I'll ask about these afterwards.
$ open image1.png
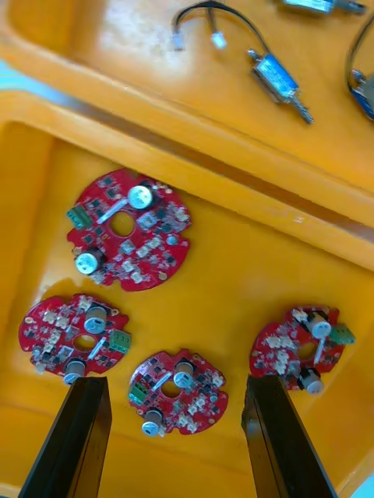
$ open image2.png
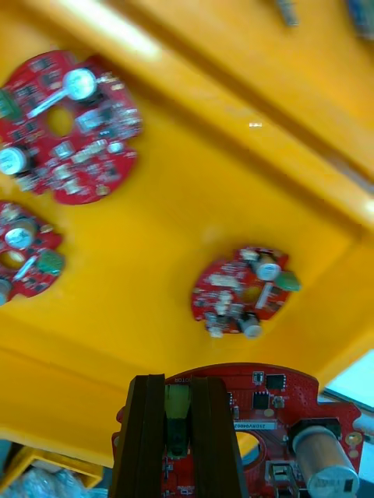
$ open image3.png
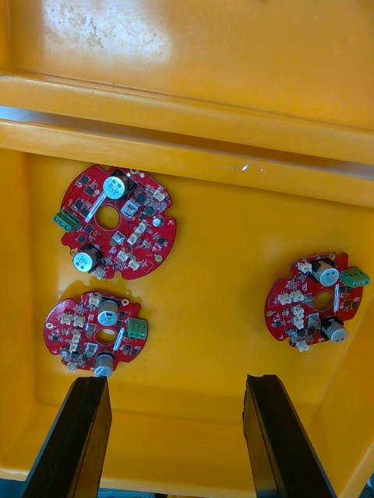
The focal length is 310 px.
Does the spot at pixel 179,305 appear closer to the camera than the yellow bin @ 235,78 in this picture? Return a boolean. False
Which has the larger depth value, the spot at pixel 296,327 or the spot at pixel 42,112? The spot at pixel 296,327
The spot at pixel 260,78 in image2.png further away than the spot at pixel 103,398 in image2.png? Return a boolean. False
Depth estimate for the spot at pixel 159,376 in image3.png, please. 309 millimetres
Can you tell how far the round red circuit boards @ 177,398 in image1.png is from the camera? 285 millimetres
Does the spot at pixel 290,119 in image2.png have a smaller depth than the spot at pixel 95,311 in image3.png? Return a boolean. True
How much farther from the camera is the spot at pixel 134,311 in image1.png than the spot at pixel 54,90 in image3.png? 112 millimetres
